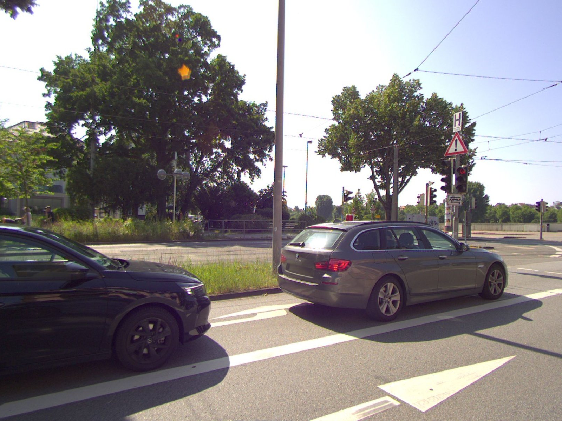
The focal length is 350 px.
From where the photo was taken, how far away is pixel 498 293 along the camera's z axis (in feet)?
23.0

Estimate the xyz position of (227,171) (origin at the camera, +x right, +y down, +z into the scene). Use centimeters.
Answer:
(-710, -499, 4529)

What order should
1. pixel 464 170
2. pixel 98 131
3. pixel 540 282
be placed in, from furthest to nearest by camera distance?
pixel 98 131
pixel 464 170
pixel 540 282

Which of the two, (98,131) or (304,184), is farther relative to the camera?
(304,184)

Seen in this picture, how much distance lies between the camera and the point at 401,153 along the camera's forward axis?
33.8 meters

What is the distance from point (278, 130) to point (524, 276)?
7082 mm

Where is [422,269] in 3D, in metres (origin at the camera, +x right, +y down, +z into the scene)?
(2.24, 0.91, 5.60)

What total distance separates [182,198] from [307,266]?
4124 cm

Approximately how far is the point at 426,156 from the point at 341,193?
477 inches

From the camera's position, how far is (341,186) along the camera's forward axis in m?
23.5

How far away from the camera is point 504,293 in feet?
23.2

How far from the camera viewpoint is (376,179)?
1375 inches

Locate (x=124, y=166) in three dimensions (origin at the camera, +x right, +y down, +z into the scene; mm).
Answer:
(-11094, -3017, 24110)

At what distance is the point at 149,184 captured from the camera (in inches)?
957

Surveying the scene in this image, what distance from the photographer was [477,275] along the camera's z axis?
21.6ft

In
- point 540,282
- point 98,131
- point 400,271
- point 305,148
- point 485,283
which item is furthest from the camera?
point 305,148

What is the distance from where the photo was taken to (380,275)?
5.30 metres

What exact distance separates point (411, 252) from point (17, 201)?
73247mm

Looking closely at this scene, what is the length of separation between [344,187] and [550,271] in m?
14.2

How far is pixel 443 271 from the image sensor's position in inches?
242

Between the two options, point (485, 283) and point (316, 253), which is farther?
point (485, 283)

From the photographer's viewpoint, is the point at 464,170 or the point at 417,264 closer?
the point at 417,264

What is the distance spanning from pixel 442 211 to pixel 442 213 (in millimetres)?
426
